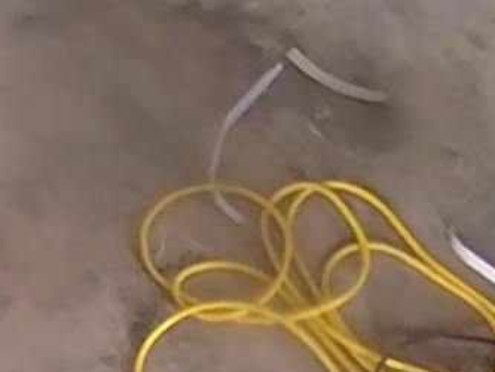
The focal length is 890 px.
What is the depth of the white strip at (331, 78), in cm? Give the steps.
Opposite edges: (285, 53), (382, 102)
Real size ≈ 15.2 cm
Apparent size = √((382 - 285)² + (102 - 53)²) = 109 px
Distance from the camera = focal length × real size / apparent size = 890 × 15.2 / 109 = 124.1 cm
